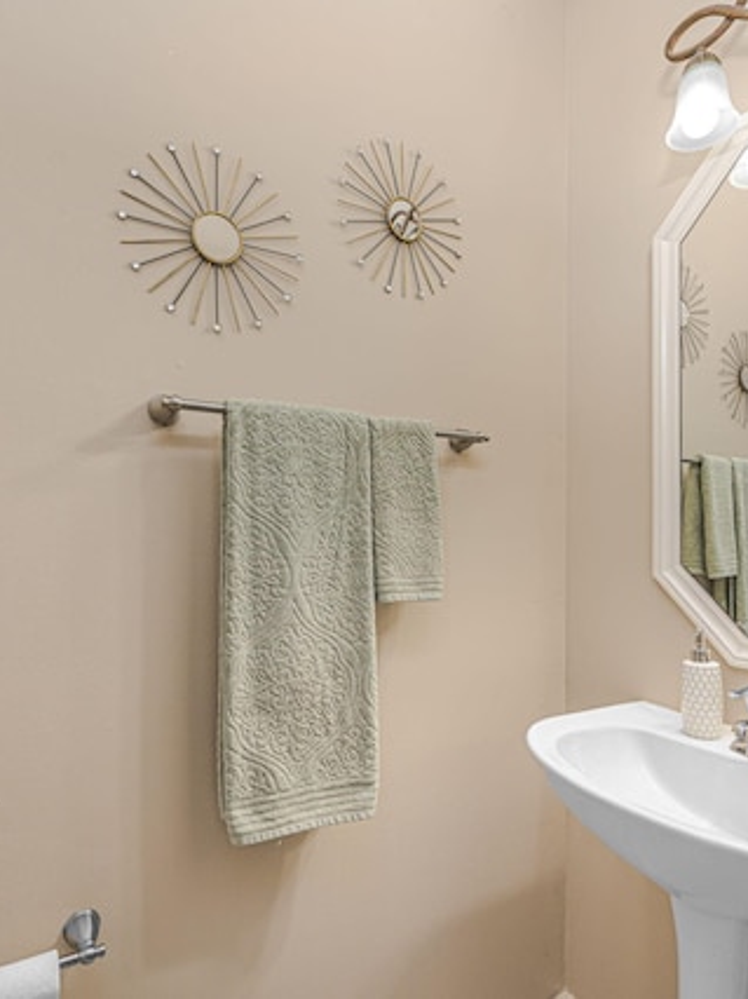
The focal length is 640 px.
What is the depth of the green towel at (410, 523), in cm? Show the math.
Edge pixels: (402, 420), (411, 602)
Actual span ≈ 32.7 cm
Span in the image = √((411 − 402)² + (602 − 420)²) = 182 px
Depth = focal length × actual span ÷ span in the image = 640 × 32.7 ÷ 182 = 115.0 cm
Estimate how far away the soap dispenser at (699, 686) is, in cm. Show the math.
Edge pixels: (698, 631), (703, 740)
Actual span ≈ 18.8 cm
Span in the image = √((703 − 698)² + (740 − 631)²) = 109 px
Depth = focal length × actual span ÷ span in the image = 640 × 18.8 ÷ 109 = 110.4 cm
